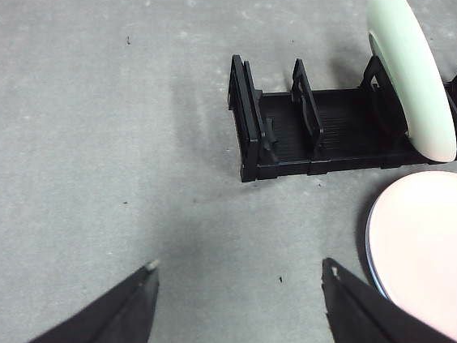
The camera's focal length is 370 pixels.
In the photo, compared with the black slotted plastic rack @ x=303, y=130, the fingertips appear lower.
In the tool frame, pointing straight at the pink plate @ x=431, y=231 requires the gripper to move down.
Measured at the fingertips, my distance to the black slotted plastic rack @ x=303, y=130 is 13in.
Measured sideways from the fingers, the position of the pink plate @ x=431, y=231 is 8in right.
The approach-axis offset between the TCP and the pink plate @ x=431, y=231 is 10in.
